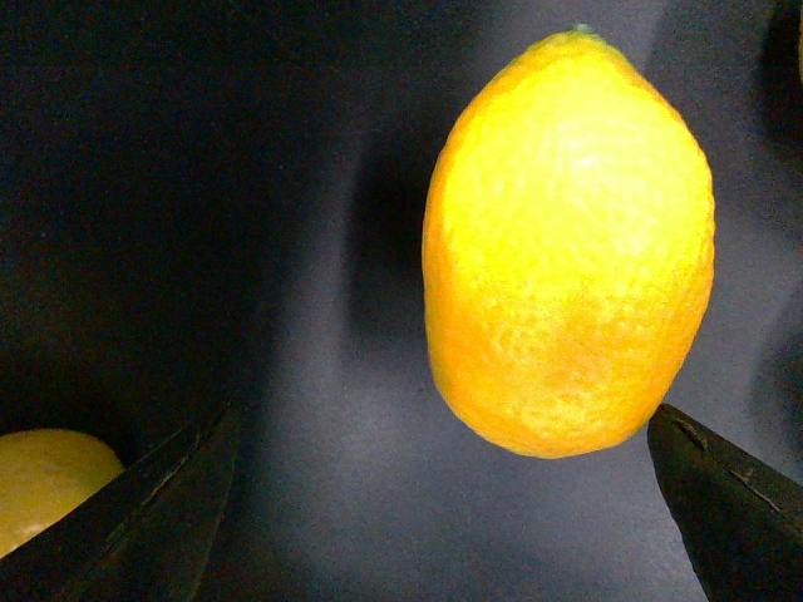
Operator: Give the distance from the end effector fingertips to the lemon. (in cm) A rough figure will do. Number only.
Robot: 4
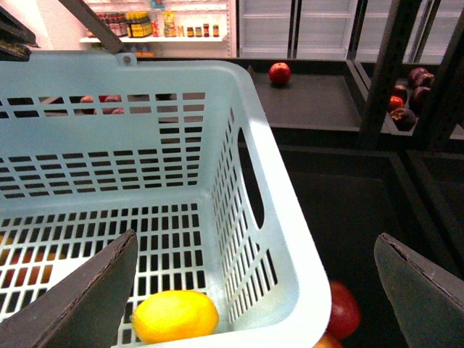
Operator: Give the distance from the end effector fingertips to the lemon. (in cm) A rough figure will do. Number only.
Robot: 20
